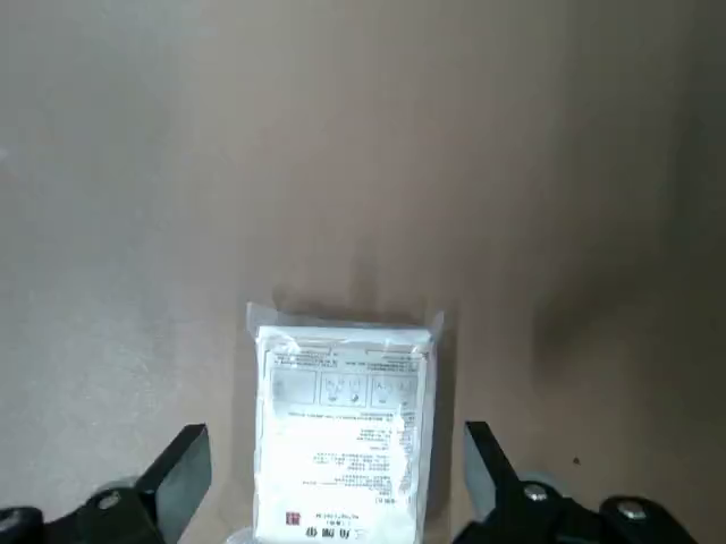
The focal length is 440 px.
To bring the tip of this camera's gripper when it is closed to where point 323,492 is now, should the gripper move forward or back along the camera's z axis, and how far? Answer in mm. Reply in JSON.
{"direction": "forward", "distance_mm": 27}

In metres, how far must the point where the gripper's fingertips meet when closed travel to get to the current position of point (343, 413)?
0.028

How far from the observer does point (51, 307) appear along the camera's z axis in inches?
8.05

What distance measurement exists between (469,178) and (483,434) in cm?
11.1

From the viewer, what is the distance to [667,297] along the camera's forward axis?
19.1 cm

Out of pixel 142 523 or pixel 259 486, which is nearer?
pixel 142 523

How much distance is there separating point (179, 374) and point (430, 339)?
117mm

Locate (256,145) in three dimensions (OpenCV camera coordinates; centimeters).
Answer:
(-4.8, -5.7, 19.5)

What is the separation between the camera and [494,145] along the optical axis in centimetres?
19.1

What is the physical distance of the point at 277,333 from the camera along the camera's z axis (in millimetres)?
190

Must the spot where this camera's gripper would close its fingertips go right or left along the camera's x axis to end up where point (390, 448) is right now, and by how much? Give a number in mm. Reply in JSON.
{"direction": "right", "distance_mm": 19}

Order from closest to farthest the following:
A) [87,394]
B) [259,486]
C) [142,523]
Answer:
[142,523], [259,486], [87,394]

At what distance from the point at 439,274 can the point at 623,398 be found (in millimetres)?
99

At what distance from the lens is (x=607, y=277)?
0.630 feet

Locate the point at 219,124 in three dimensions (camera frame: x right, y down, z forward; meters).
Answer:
(-0.065, -0.067, 0.196)

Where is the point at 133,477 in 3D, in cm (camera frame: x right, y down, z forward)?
(-11.0, 9.7, 20.7)

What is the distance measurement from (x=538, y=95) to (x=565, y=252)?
6.9cm

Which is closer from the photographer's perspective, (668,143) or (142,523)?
(142,523)

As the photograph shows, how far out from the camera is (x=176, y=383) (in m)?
0.204

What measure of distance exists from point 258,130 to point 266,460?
5.65 inches

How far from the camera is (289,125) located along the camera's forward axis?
0.637 ft

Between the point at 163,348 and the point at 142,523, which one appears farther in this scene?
the point at 163,348

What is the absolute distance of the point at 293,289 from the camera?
0.653 ft

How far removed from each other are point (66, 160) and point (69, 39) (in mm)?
54

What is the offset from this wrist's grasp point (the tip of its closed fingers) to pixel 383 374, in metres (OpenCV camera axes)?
(0.017, -0.013, 0.027)

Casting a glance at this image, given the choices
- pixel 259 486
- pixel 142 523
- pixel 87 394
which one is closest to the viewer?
pixel 142 523

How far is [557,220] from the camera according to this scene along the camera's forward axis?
0.628 ft
